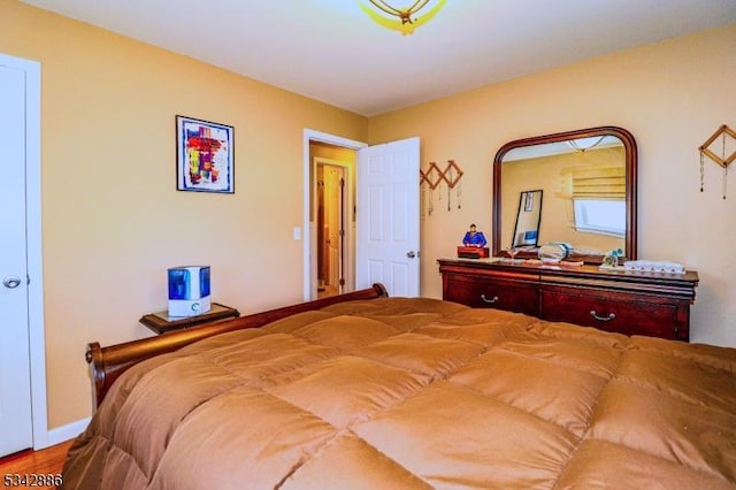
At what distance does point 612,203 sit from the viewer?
2691mm

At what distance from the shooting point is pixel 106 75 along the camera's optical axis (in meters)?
2.34

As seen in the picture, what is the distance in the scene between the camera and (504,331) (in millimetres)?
1523

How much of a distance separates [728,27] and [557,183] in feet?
4.27

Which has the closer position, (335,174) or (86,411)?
(86,411)

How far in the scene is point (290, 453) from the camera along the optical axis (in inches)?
30.0

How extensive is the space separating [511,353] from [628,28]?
2317 millimetres

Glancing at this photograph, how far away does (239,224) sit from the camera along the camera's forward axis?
3078mm

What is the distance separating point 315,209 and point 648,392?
461 cm

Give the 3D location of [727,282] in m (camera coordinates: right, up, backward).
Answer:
(2.26, -0.23, -2.32)

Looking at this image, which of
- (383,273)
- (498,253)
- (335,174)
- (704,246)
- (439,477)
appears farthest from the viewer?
(335,174)

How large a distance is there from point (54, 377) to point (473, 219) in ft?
10.7

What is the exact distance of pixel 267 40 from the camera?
249 cm

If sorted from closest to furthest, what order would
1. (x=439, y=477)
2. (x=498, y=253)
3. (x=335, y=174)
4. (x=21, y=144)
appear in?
1. (x=439, y=477)
2. (x=21, y=144)
3. (x=498, y=253)
4. (x=335, y=174)

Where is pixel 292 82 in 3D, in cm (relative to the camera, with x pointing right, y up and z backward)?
(-65, 141, -319)

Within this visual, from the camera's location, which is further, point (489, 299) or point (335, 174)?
point (335, 174)

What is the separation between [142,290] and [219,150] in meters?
1.18

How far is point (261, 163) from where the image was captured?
3205 millimetres

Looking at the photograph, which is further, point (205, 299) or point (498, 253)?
point (498, 253)

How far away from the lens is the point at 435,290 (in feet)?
12.1

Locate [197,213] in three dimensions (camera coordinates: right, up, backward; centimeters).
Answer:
(-130, 24, -280)

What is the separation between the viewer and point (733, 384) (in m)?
1.05

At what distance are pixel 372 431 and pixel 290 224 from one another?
9.21ft
